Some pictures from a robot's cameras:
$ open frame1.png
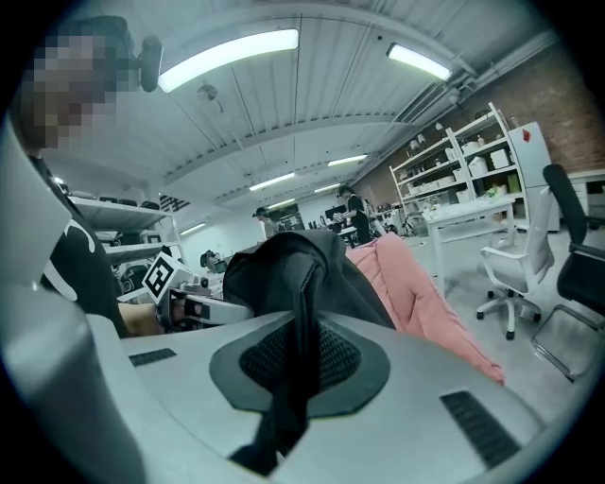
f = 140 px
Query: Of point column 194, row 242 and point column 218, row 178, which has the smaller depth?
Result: Point column 218, row 178
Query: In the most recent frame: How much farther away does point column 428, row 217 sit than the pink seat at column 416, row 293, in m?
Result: 0.57 metres
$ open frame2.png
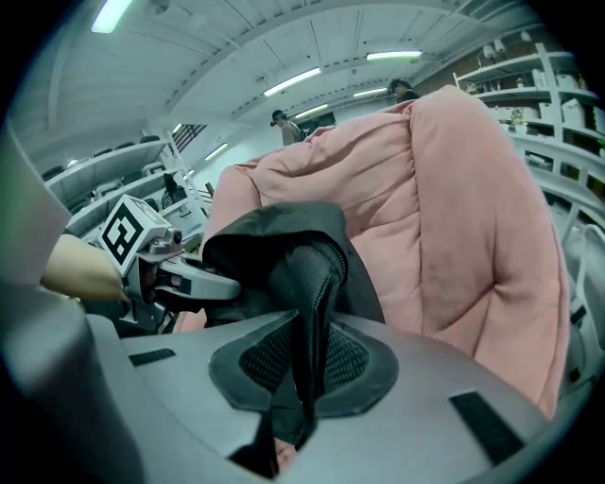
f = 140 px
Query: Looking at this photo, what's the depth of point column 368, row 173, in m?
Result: 0.23 metres
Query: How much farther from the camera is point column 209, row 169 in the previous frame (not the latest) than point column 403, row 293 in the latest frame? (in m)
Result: 2.31 metres
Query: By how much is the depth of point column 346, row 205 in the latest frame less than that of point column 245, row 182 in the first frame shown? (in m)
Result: 3.51 metres
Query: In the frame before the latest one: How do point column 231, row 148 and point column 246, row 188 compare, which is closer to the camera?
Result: Point column 231, row 148
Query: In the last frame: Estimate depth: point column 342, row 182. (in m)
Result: 0.25 metres
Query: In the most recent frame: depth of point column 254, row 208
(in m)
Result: 0.37 metres
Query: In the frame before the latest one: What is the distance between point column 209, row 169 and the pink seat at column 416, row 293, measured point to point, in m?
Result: 3.64 metres
